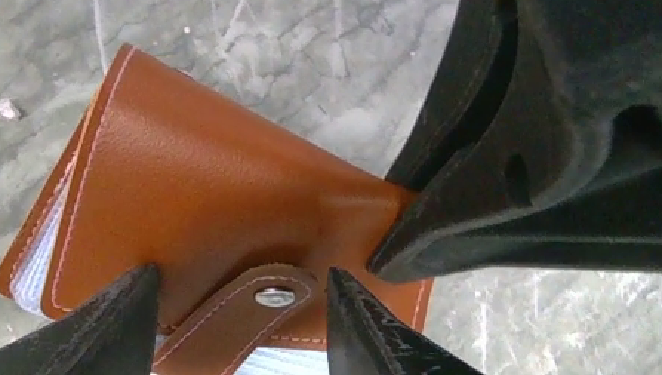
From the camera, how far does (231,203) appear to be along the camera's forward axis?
14.3 centimetres

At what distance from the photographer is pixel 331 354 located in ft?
0.440

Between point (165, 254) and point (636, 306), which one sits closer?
point (165, 254)

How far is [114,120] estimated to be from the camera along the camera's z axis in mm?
133

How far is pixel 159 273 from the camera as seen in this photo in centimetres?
14.4

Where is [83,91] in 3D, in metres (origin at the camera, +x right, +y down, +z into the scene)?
(-0.072, -0.028, 0.179)

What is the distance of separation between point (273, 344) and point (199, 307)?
2.4 centimetres

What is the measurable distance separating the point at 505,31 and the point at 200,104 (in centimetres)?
6.9

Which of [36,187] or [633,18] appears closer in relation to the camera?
[633,18]

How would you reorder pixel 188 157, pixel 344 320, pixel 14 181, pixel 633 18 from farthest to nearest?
pixel 14 181, pixel 188 157, pixel 344 320, pixel 633 18

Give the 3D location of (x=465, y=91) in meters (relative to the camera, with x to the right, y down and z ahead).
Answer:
(0.024, -0.017, 0.120)

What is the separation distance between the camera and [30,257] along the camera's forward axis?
14.7 cm

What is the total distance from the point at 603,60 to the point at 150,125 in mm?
99

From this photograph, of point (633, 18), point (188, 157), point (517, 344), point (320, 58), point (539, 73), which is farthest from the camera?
point (517, 344)

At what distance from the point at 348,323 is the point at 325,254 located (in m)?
0.045

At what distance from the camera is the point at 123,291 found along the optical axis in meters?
0.118

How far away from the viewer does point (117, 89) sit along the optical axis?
0.134 meters

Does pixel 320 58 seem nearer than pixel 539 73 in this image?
No

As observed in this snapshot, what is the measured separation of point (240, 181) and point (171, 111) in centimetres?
2.1

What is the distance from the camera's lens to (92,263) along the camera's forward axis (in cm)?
14.2

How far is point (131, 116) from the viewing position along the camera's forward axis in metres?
0.134

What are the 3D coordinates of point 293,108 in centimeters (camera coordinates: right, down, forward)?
(-1.3, -2.5, 20.6)

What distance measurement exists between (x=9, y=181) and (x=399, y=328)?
125mm
